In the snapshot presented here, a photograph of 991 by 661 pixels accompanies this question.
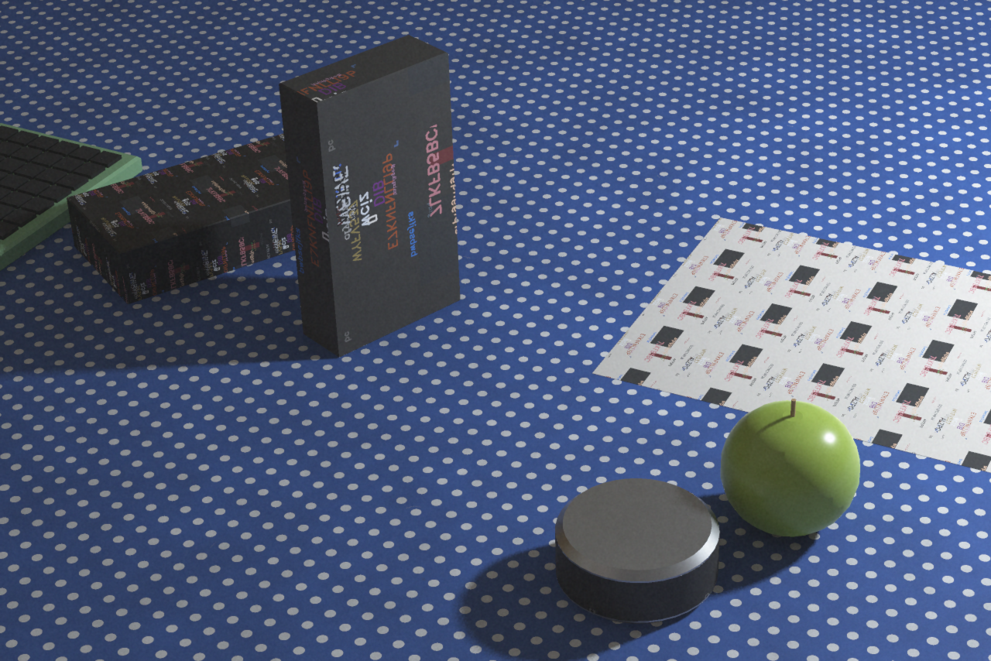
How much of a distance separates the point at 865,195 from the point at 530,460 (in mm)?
383

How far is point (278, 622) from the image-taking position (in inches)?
41.24

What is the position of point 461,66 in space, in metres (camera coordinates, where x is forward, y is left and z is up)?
(1.608, 0.027, 0.209)

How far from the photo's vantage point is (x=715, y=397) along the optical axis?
1.207 m

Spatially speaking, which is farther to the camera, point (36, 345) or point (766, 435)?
point (36, 345)

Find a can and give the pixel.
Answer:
[637, 550]

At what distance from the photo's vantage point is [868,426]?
1.177m

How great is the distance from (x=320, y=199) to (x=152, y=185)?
0.215 m

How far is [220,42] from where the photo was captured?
1.661m

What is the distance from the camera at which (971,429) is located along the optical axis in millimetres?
1170

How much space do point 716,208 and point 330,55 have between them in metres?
0.393

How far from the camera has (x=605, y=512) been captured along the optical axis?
3.475 feet

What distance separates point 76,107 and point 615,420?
0.589 meters

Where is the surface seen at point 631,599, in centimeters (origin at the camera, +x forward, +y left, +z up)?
(102.4, -6.8, -13.5)

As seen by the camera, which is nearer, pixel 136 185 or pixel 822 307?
pixel 822 307

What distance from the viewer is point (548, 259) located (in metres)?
1.349

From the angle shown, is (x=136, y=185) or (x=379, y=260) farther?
(x=136, y=185)

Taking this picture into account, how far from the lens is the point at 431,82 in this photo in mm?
1216
